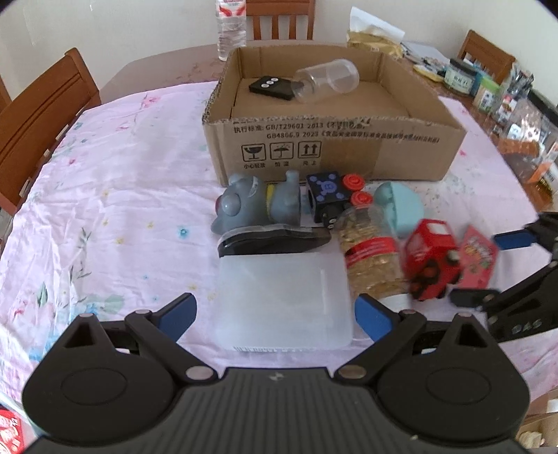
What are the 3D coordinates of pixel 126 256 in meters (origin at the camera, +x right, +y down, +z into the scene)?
(-0.136, 0.019, 0.208)

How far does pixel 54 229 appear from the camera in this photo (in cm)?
22.0

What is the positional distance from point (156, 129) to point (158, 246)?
0.19 metres

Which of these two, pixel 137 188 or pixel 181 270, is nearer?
pixel 181 270

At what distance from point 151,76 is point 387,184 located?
52.5 centimetres

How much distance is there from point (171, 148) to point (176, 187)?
0.07m

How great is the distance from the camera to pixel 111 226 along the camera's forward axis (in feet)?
0.73

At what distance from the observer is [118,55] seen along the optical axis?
0.94 metres

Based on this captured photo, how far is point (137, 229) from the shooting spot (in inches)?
8.77

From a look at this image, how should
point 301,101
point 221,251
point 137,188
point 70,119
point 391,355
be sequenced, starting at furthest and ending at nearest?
point 70,119 → point 301,101 → point 137,188 → point 221,251 → point 391,355

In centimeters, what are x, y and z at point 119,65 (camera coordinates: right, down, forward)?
(-85.5, -92.2, 99.4)

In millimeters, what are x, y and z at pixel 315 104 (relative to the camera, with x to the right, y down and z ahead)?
(53, -176, 316)

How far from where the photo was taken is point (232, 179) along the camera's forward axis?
0.21 meters

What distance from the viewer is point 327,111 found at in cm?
30.6

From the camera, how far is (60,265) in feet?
0.65

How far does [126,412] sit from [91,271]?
21.0cm

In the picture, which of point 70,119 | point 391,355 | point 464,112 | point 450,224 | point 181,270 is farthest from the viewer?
point 70,119

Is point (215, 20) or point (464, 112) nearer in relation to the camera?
point (464, 112)

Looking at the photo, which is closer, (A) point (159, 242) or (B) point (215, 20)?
(A) point (159, 242)

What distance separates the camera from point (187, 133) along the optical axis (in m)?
0.30

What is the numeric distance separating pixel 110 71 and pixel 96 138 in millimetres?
1215

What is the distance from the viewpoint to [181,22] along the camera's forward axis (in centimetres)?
87.9

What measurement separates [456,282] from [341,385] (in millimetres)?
167
